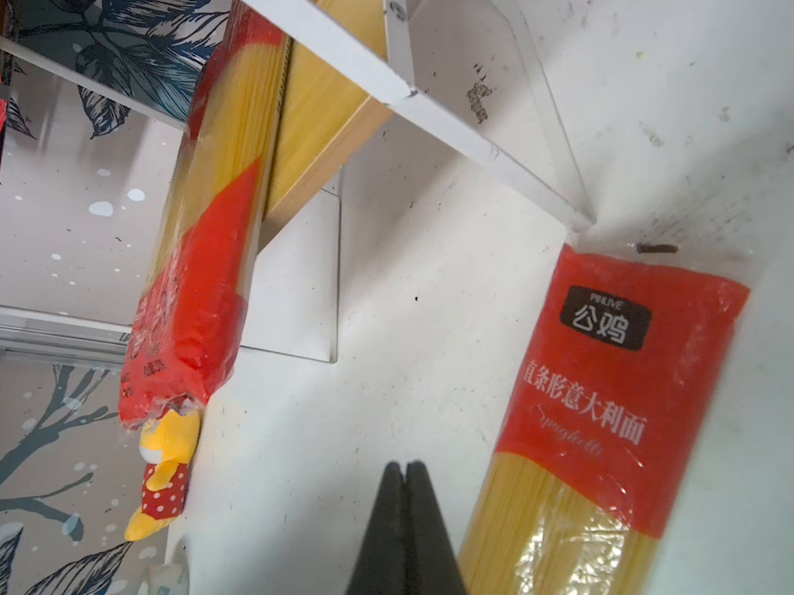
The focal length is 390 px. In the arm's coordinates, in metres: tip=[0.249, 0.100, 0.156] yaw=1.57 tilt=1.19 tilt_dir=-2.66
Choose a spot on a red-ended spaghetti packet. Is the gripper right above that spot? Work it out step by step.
Red-ended spaghetti packet: pixel (621, 367)
Where the gripper would land: (619, 478)
Error right in the picture ≈ 0.013 m
Error up in the picture ≈ 0.042 m
Picture right, in the arm's axes = (cos(yaw), sin(yaw)) = (cos(1.57), sin(1.57)) = (0.001, 1.000)
Picture up, in the arm's axes = (-sin(yaw), cos(yaw)) = (-1.000, 0.001)
Move = error right · picture right + error up · picture up = 0.013 · (0.001, 1.000) + 0.042 · (-1.000, 0.001) = (-0.042, 0.013) m
Target = tip + move = (0.249, 0.100) + (-0.042, 0.013) = (0.207, 0.113) m
Length of the move = √((-0.042)² + 0.013²) = 0.044 m
Lined up (within 0.02 m)? 0.044 ≥ 0.02, so no
